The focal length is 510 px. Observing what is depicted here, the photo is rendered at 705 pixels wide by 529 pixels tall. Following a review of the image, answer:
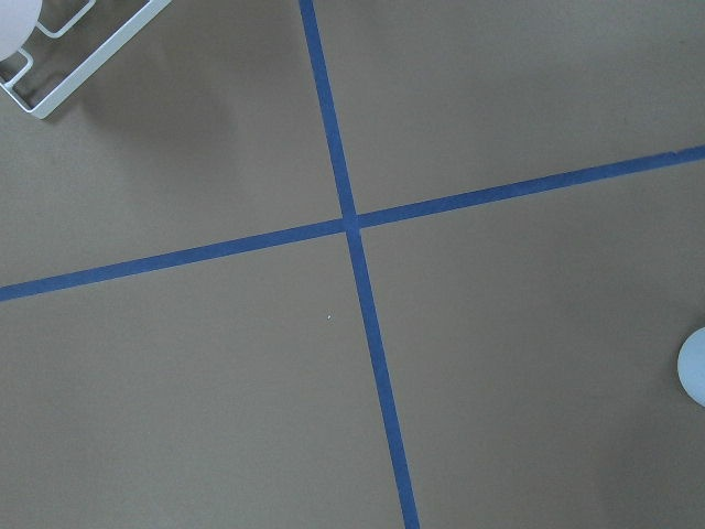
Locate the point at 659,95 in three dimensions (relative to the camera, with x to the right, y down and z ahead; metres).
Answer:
(0.217, -0.122, 0.362)

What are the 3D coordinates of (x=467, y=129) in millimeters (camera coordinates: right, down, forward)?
(81, -98, 364)

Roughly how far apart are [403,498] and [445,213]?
0.201 meters

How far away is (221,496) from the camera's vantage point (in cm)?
35.9

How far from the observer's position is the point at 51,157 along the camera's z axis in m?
0.371

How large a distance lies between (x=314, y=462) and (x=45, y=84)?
1.095 ft

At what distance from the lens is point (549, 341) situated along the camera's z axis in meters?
0.357

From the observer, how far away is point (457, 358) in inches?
14.10

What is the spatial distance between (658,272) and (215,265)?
0.311m

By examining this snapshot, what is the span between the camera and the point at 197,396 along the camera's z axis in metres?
0.361

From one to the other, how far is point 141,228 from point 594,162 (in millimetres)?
325

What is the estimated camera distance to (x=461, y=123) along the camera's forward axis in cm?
36.4

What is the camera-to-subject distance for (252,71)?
37.0cm

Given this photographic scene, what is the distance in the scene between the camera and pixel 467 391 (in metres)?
0.357

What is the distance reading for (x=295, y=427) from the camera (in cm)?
35.9

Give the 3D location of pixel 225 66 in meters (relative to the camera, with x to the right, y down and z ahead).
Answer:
(-0.092, -0.145, 0.370)

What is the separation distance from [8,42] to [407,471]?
378 mm

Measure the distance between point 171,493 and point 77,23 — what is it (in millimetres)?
344
